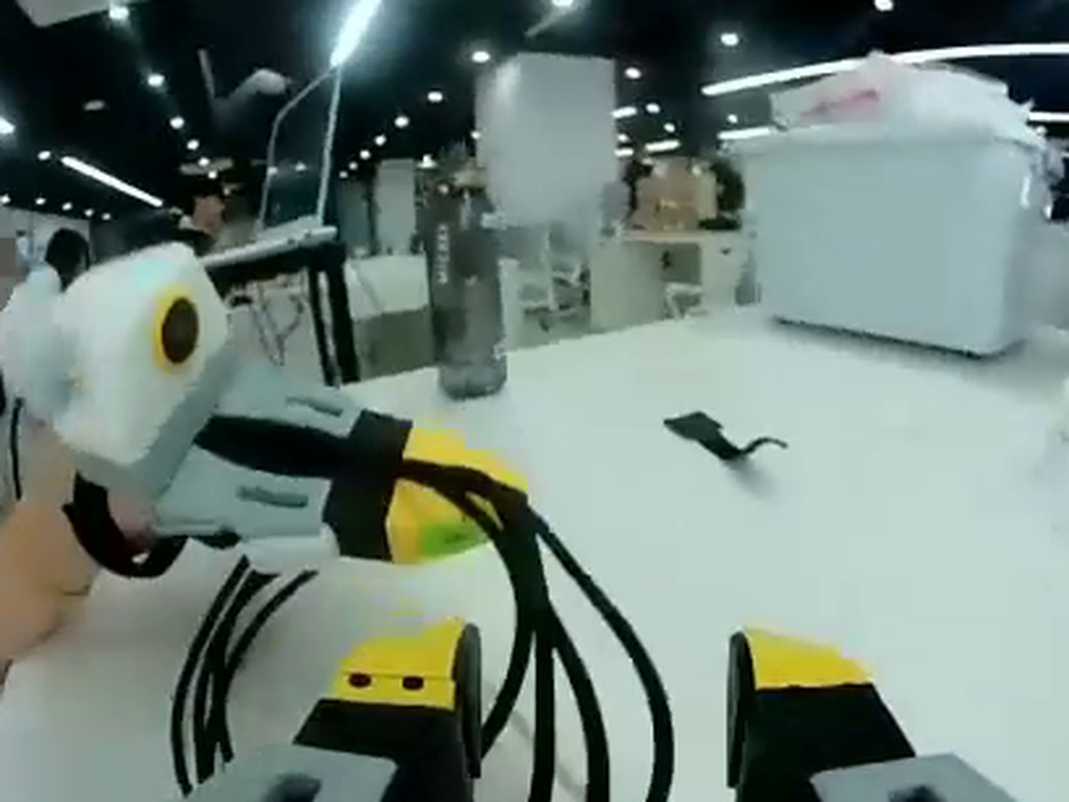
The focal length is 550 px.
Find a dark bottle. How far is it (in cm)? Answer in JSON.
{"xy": [461, 223], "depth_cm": 47.0}
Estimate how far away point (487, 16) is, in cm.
403.6
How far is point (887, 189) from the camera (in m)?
0.575
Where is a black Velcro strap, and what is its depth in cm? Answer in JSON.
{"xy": [699, 429], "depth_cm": 41.7}
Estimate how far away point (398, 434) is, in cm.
19.5
